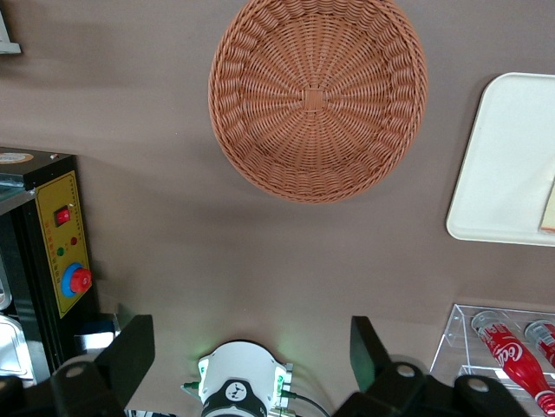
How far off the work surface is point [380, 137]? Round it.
0.02 metres.

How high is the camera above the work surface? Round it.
0.53 metres.

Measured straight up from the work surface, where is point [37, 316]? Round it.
0.13 metres.

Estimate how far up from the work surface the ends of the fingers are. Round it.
0.40 metres.

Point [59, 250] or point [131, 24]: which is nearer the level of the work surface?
Point [131, 24].

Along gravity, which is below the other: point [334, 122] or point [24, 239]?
Point [334, 122].

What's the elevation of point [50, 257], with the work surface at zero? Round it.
0.11 metres.

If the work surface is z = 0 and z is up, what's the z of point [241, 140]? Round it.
0.03 metres.

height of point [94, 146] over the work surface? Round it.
0.00 metres.

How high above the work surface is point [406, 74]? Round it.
0.04 metres.

